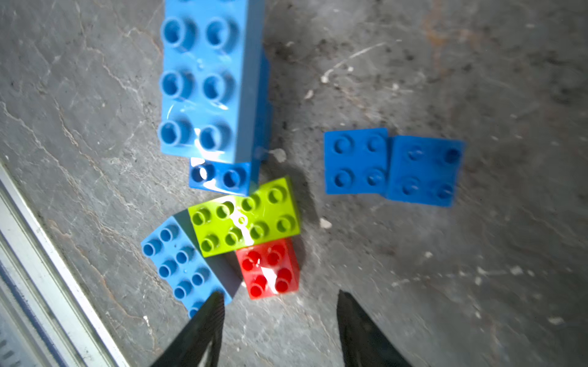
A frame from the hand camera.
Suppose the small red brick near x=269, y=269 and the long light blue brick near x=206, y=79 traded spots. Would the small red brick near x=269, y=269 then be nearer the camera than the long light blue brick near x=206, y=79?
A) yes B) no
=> A) yes
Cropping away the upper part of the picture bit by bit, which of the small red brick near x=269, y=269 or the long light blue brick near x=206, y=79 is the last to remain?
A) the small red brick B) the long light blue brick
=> A) the small red brick
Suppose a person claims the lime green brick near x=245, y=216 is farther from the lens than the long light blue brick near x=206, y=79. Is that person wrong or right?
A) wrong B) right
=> B) right
